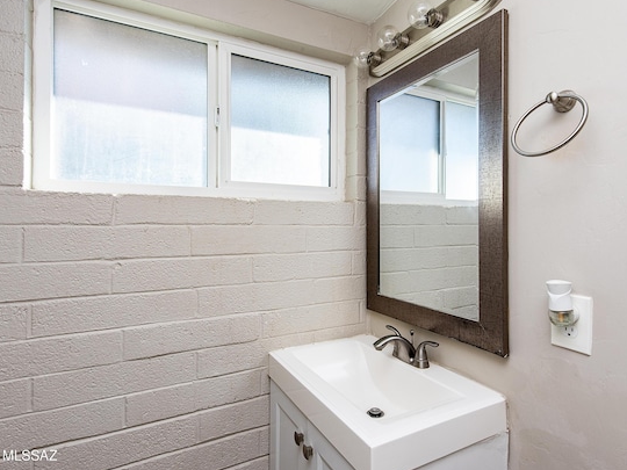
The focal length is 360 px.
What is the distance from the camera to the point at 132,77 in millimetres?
1360

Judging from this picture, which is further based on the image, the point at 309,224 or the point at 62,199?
the point at 309,224

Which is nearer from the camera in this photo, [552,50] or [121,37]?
[552,50]

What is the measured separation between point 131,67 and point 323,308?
121 cm

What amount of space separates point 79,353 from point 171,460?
509mm

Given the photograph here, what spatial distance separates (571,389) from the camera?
87 centimetres

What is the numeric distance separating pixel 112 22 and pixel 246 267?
102 centimetres

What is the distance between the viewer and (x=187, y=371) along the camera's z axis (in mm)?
1343

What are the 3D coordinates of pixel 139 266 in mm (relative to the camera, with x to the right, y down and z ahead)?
(-596, 108, 1265)

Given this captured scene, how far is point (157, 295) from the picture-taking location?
1292 mm

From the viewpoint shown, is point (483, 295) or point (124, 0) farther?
point (124, 0)

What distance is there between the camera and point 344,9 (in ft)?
5.04

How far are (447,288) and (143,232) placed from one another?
1074 mm

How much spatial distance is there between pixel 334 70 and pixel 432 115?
615mm

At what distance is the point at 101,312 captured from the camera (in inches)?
48.0

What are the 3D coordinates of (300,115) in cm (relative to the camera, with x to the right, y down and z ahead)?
(-6, -55, 164)

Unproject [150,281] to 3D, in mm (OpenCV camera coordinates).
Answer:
(-568, 162, 1281)

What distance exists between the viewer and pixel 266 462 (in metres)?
1.48

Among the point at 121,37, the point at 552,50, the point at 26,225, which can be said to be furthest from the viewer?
the point at 121,37

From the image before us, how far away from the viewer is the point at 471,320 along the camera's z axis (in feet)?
3.65

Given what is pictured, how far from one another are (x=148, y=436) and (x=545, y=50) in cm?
173

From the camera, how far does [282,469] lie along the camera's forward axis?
1.35m

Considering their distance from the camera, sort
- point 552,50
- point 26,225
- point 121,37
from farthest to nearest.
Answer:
point 121,37, point 26,225, point 552,50
